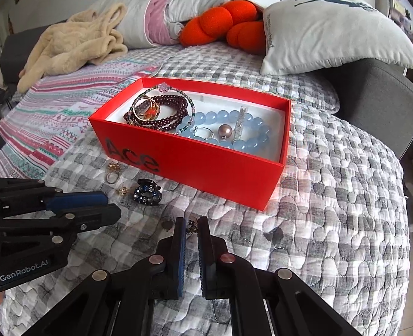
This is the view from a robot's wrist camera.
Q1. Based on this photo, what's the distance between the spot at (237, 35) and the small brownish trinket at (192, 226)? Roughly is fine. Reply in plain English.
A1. About 62 centimeters.

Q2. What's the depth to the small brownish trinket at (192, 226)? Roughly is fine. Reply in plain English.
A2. It's roughly 14 centimeters from the lens.

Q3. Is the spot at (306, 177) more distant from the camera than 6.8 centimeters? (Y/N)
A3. Y

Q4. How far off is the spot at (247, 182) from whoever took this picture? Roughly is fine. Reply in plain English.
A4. Looks like 13 centimeters.

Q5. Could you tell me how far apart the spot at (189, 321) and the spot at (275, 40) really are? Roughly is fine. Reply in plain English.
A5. approx 46 centimeters

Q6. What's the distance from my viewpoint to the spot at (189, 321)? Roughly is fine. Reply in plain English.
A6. Estimated at 9 centimeters.

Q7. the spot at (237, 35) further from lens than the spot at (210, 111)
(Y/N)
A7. Y

